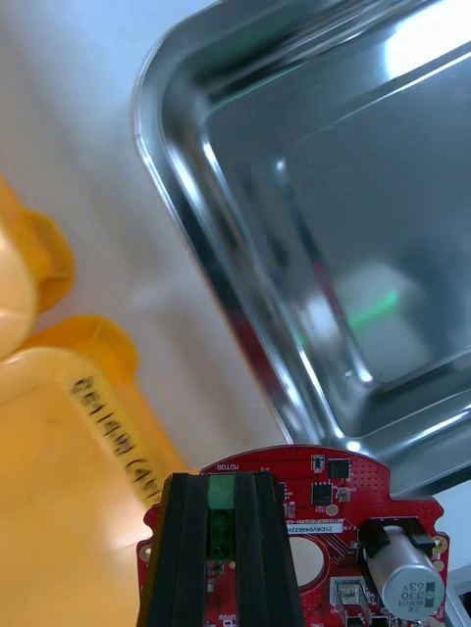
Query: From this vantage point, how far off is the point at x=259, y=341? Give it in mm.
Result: The camera is 213 mm from the point at x=259, y=341.
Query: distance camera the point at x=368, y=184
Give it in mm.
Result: The camera is 194 mm from the point at x=368, y=184.
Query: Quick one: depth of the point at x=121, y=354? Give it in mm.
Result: The camera is 199 mm from the point at x=121, y=354.
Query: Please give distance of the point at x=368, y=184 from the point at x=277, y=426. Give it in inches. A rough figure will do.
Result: Around 6 in, point to point.
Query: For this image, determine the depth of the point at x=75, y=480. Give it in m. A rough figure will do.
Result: About 0.23 m from the camera.
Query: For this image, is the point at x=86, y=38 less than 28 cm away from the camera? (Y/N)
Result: Y
